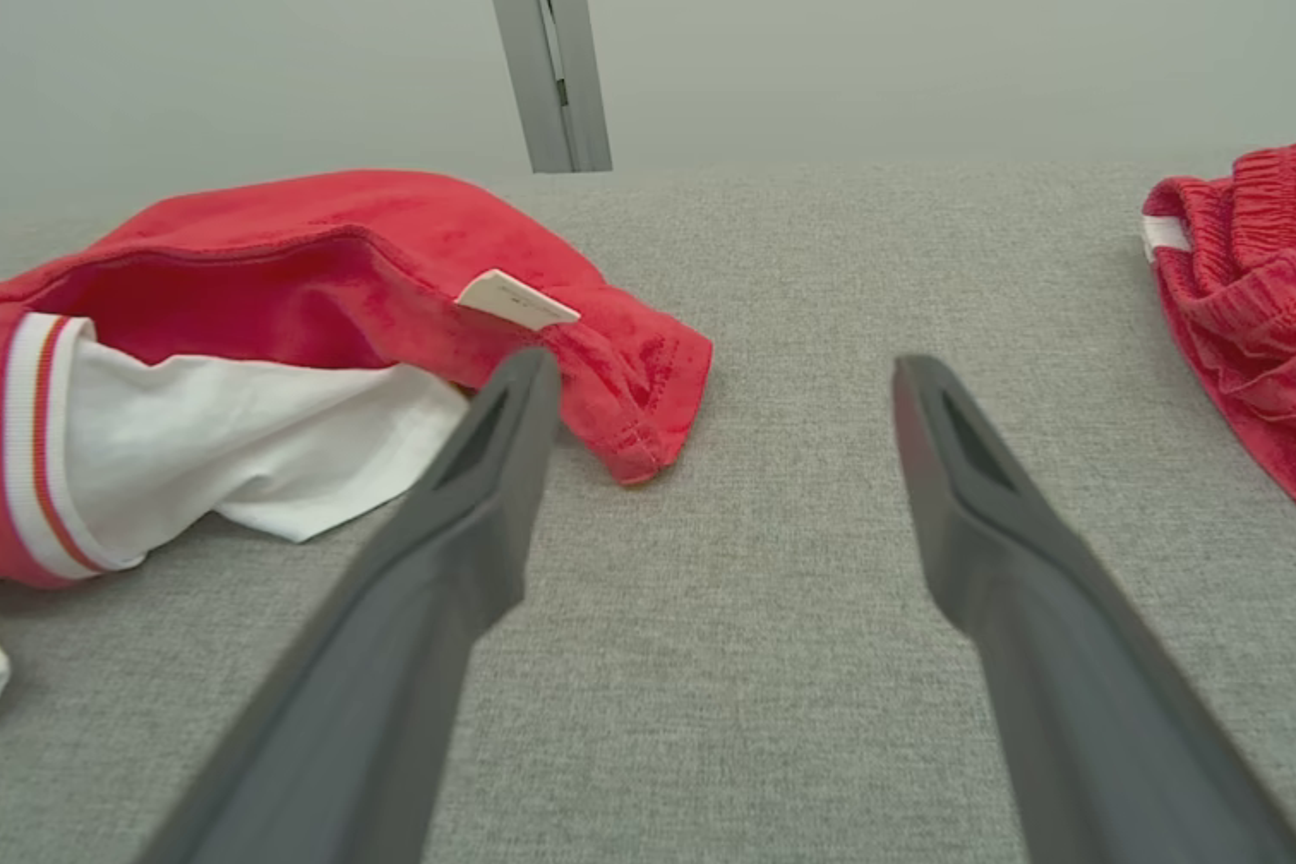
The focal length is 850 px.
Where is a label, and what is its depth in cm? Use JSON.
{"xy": [492, 292], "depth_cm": 23.5}
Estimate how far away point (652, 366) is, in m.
0.267
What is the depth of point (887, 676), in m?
0.199
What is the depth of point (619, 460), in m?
0.244
